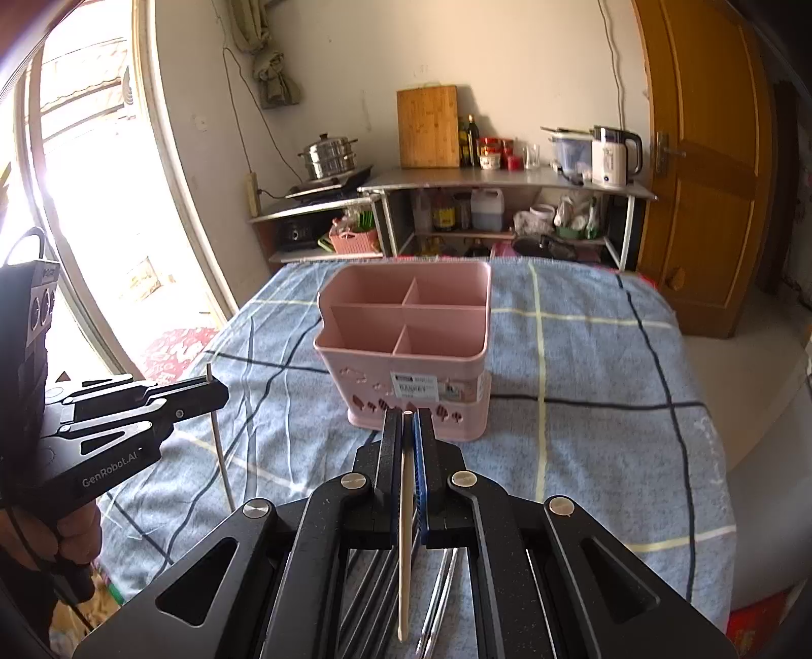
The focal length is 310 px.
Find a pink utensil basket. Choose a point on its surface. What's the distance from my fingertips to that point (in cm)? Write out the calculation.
Where the fingertips would meet: at (406, 426), depth ≈ 12.9 cm
Pink utensil basket: at (404, 335), depth ≈ 27.1 cm
Forward = object depth - fingertip depth = 27.1 - 12.9 = 14.2 cm
Right of the fingertips ≈ 0.0 cm
Down from the fingertips ≈ -4.1 cm
Straight-line distance = √(forward² + right² + down²) = √(14.2² + 0.0² + (-4.1)²) = 14.8 cm
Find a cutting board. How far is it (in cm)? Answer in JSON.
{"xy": [427, 110], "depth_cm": 120.9}
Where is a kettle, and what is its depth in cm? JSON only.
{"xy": [610, 152], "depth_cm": 77.2}
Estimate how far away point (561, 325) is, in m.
0.388
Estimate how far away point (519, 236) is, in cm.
131.4
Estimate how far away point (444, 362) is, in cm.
22.8
